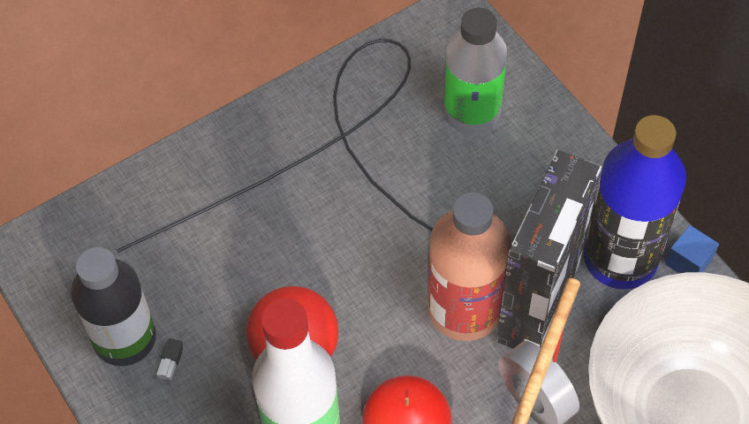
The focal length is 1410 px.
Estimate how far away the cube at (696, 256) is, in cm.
119.3
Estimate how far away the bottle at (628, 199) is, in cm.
110.0
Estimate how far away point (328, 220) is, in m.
1.24
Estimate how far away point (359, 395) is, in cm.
115.8
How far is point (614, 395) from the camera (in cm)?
113.1
